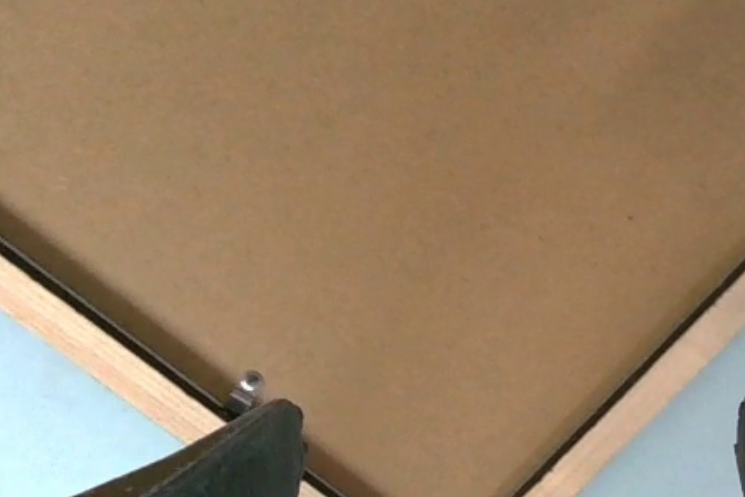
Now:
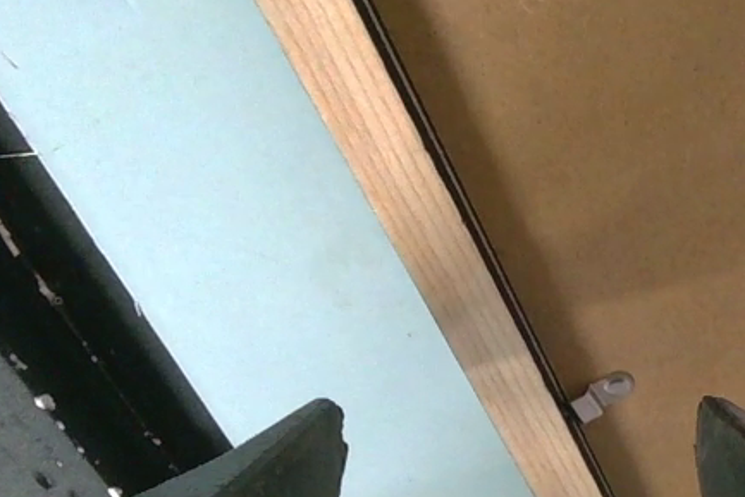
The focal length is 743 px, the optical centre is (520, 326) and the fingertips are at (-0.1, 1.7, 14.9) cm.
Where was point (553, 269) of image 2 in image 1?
[164, 323]
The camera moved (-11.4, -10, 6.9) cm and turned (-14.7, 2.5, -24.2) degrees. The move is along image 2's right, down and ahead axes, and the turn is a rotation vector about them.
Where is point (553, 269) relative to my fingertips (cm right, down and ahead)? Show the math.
Same point in image 1: (164, 323)
Lens distortion: small
Corrected for the turn = (164, 323) rotated by (14.7, -2.5, 24.2) degrees = (178, -38)
Parallax in x = 178 - 553 = -375 px
Pixels from centre = 178 - 520 = -342 px
Depth = (focal length × move right - pixels from centre × move ahead) / parallax = (743 × (-11.4) - (-342) × 6.9) / (-375) = (-8470.2 - (-2359.8)) / (-375) = -6110.4 / (-375) = 16.3 cm
Right of the camera = (x - centre x) × depth / focal length = (553 - 520) × 16.3 / 743 = 0.7 cm
Down from the camera = (y - centre y) × depth / focal length = (269 - 326) × 16.3 / 743 = -1.3 cm
From the fingertips = (right, down, depth) - fingertips = (0.7, -1.3, 16.3) - (-0.1, 1.7, 14.9) = (0.8, -3.0, 1.4) cm
Between the fingers? no
